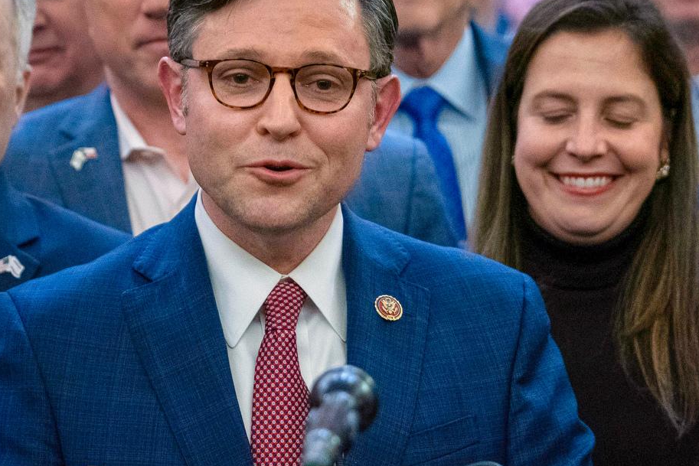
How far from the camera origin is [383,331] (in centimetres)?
539

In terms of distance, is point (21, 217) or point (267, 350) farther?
point (21, 217)

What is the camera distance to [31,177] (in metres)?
7.59

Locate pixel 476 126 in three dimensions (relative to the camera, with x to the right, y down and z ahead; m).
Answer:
(0.36, -0.30, 9.01)

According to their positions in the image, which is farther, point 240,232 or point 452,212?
point 452,212

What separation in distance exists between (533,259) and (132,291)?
2.10 m

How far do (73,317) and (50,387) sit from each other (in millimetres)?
164

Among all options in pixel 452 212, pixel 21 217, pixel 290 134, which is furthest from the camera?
pixel 452 212

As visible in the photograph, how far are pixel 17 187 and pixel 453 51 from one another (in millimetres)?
1950

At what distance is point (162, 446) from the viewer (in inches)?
200

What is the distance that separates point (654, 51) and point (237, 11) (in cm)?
212

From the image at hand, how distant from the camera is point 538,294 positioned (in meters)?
5.72

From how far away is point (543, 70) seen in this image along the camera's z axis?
23.5 ft

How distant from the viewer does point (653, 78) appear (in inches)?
283

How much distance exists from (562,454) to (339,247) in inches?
21.1

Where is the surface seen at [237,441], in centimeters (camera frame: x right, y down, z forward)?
(-18, 33, 506)

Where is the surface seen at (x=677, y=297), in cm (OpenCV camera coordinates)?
(71, 14, 692)

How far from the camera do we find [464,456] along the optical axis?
17.4 ft

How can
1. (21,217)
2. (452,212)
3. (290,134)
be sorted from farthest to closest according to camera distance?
(452,212) > (21,217) > (290,134)

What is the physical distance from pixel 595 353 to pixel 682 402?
0.86ft

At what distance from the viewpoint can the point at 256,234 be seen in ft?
17.6

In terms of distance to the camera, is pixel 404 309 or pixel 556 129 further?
pixel 556 129

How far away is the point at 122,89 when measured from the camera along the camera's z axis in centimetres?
796
